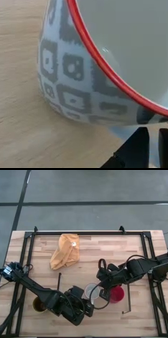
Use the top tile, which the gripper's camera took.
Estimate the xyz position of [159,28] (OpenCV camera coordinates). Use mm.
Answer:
(41, -31, 125)

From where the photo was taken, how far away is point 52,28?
0.090m

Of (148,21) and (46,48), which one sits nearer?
(46,48)

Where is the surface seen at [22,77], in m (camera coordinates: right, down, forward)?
(-0.039, -0.004, 0.164)

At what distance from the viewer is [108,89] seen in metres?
0.077

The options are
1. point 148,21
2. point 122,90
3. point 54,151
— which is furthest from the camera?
point 54,151

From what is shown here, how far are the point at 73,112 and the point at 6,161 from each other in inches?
2.47

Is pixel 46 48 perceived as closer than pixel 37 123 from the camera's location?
Yes

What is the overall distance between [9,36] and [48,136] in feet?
0.232

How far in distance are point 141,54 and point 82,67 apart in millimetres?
62

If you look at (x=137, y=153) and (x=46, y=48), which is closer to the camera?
(x=137, y=153)

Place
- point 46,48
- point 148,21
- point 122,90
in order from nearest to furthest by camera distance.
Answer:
point 122,90 < point 46,48 < point 148,21

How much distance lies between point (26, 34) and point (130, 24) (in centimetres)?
7.8

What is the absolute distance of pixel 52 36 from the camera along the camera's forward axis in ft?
0.298

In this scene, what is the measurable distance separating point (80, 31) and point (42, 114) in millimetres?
100

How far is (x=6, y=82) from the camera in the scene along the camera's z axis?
16.0 cm

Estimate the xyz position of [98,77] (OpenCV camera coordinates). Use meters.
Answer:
(0.005, -0.002, 0.077)

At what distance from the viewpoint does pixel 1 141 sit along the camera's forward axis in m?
0.150

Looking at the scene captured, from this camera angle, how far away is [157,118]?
80 mm

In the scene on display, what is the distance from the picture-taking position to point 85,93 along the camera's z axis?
89 millimetres

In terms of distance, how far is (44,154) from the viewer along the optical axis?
157mm

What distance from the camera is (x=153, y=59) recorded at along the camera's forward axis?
129 mm
